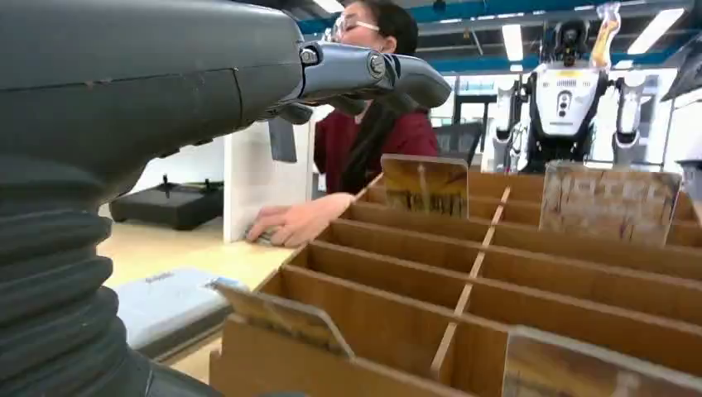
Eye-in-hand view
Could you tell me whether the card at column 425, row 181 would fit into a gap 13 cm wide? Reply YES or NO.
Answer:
YES
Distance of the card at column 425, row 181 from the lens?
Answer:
21.2 cm
